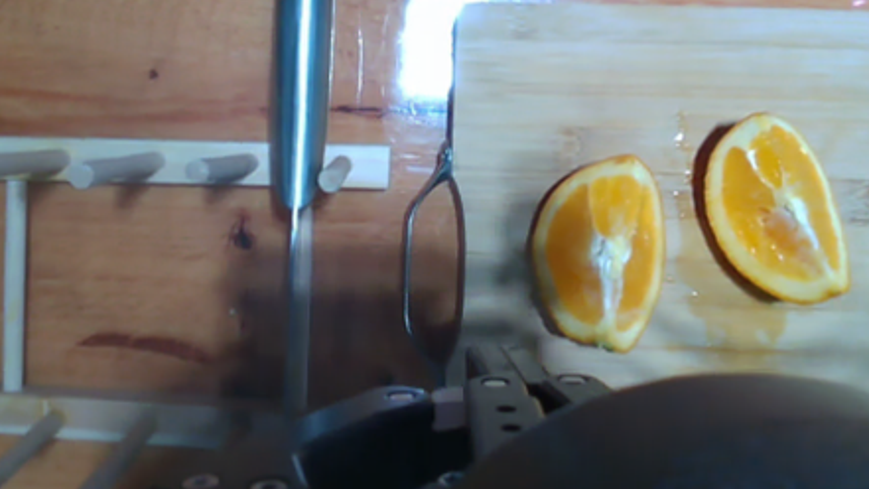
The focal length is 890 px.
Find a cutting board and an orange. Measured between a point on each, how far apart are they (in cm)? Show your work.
Cutting board: pixel (594, 81), depth ≈ 39.1 cm
Orange: pixel (598, 237), depth ≈ 36.1 cm
Difference in the image plane ≈ 6.6 cm
Depth difference = 39.1 - 36.1 = 3.0 cm
Distance = √(difference in the image plane² + depth difference²) = √(6.6² + 3.0²) = 7.2 cm
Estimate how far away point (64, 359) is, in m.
0.421
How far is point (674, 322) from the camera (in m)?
0.392
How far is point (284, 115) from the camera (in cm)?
37.7
